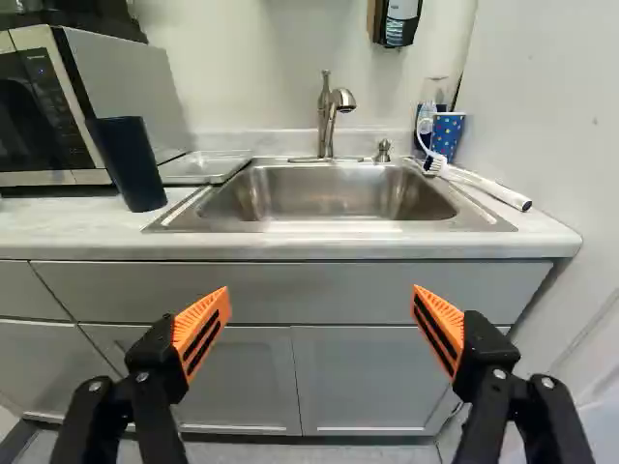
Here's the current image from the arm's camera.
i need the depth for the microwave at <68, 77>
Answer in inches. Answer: about 16.0 in
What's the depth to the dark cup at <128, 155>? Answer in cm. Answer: about 41.1 cm
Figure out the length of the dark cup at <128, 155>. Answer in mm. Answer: about 168 mm
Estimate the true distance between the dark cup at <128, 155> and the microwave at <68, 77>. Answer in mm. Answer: about 192 mm
